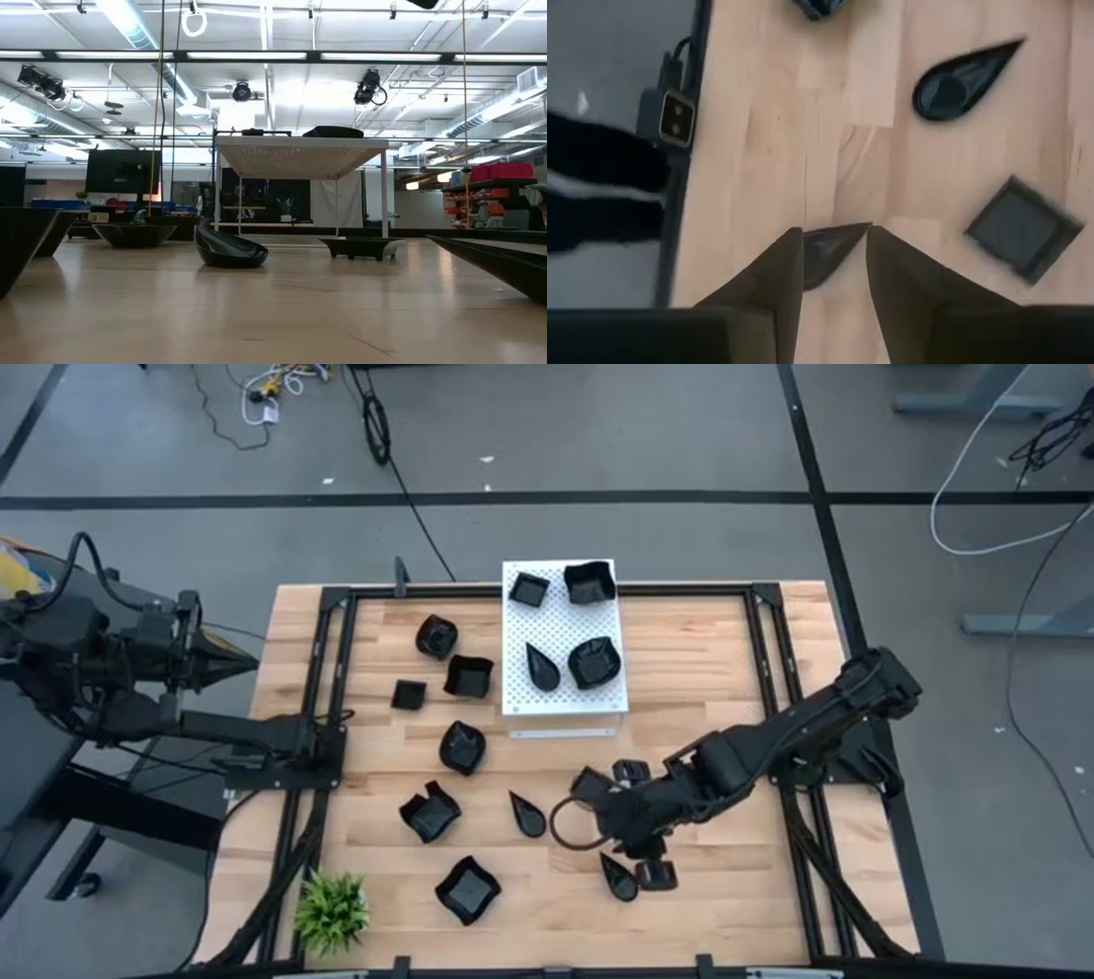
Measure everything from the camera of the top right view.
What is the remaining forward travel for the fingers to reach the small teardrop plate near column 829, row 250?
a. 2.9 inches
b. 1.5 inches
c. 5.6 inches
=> c. 5.6 inches
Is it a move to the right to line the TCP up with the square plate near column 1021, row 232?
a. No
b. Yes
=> b. Yes
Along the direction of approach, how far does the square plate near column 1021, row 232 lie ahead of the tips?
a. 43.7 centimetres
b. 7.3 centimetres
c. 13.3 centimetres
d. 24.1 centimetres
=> c. 13.3 centimetres
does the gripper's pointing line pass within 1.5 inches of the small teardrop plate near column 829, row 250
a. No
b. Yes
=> a. No
